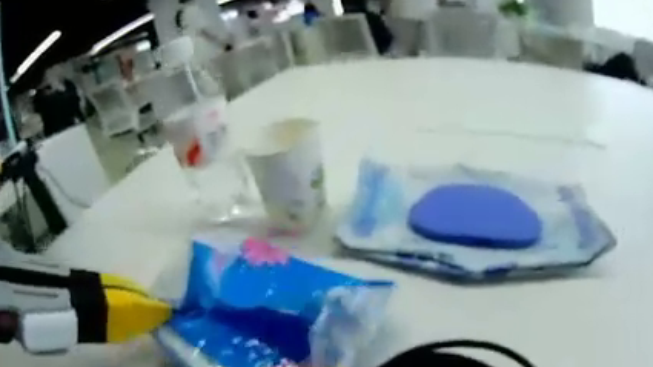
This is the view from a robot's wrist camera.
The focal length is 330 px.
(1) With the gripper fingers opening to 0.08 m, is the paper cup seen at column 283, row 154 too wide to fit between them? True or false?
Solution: False
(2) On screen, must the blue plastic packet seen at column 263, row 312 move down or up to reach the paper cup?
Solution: Up
